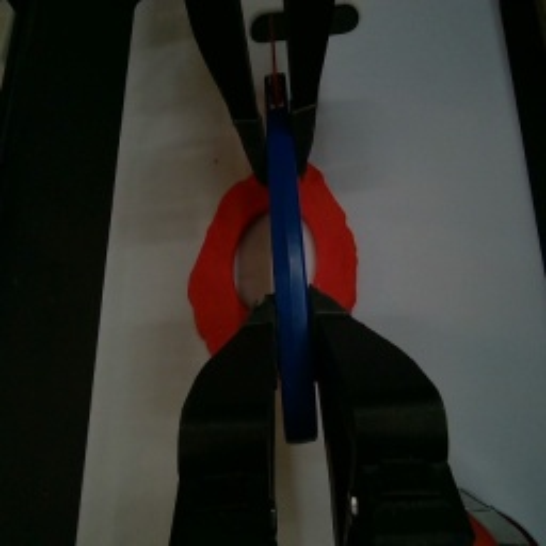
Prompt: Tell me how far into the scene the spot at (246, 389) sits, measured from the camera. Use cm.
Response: 8.0 cm

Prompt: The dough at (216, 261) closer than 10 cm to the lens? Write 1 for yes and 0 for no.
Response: 0

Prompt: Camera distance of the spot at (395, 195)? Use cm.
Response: 21.5 cm

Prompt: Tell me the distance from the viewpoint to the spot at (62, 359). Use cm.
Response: 21.9 cm

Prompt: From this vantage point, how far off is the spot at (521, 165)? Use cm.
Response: 21.0 cm

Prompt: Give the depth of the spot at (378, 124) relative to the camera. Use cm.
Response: 22.7 cm

